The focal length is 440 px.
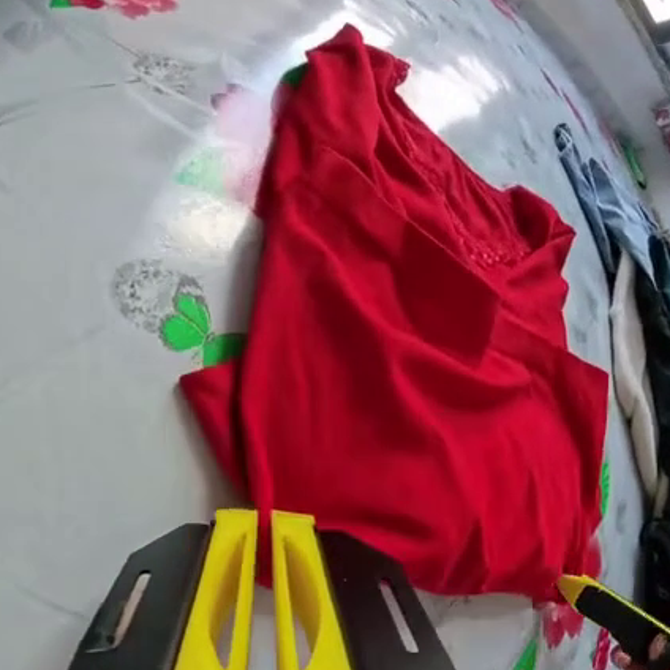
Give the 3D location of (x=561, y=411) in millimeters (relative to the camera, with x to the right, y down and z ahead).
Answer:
(217, 57, 400)

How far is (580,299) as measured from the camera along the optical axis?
608 mm

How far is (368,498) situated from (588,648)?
0.441m

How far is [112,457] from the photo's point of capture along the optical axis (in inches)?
6.12

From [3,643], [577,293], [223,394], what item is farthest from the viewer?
[577,293]

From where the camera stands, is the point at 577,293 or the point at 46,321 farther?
the point at 577,293

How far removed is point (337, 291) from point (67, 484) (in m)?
0.166

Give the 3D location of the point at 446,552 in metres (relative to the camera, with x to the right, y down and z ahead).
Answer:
(0.070, 0.123, 0.238)

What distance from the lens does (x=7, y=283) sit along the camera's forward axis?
15.2 centimetres

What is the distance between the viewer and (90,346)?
16.6cm

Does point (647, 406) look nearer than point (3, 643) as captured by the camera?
No

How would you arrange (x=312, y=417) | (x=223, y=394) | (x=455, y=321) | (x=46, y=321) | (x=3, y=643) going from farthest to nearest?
(x=455, y=321), (x=312, y=417), (x=223, y=394), (x=46, y=321), (x=3, y=643)

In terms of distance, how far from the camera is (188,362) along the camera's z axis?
192mm

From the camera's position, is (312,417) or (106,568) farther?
(312,417)

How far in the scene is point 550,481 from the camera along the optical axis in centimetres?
34.8

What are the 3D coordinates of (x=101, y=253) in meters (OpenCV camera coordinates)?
(-0.098, -0.042, 0.183)

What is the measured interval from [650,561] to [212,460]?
799mm

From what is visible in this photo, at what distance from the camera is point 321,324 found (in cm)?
24.6

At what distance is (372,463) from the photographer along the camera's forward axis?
233 mm

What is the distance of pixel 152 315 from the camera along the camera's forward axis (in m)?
0.189

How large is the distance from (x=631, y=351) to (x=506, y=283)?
427mm

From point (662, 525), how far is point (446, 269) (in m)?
0.655

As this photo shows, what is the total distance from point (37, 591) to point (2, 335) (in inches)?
3.91
